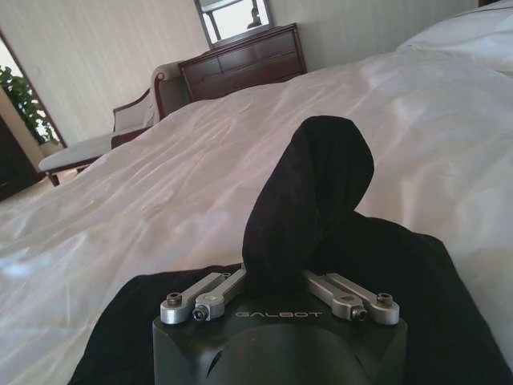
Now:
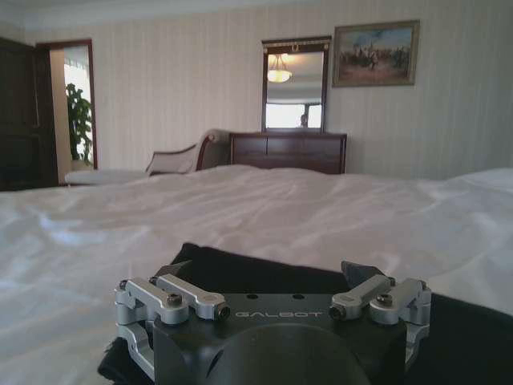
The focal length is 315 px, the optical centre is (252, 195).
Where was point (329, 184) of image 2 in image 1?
[272, 102]
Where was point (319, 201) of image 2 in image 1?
[253, 134]
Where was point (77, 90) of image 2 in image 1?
[4, 69]
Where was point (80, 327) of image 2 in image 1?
[32, 359]
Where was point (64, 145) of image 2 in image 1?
[23, 133]
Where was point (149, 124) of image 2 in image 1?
[95, 82]
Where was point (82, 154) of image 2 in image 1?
[45, 135]
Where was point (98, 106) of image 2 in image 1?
[33, 79]
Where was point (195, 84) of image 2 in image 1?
[123, 20]
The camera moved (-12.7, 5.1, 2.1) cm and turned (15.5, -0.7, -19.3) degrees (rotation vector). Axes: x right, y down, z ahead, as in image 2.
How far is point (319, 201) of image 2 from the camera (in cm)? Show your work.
In image 1: (253, 134)
Lens distortion: small
Corrected for the turn = (253, 134) rotated by (-15.5, 0.7, 19.3) degrees = (262, 223)
Disparity in x = 262 - 319 = -57 px
Pixels from centre = 262 - 252 = 10 px
Depth = (focal length * move right - pixels from centre * move ahead) / disparity = (315 * (-12.7) - 10 * 2.1) / (-57) = (-4000.5 - 21) / (-57) = -4021.5 / (-57) = 70.6 cm
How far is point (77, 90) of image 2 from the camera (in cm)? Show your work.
In image 1: (4, 69)
Lens distortion: small
Corrected for the turn = (4, 69) rotated by (-15.5, 0.7, 19.3) degrees = (69, 95)
Disparity in x = 69 - 77 = -8 px, too small to triangulate
Estimated depth ~ 450.4 cm
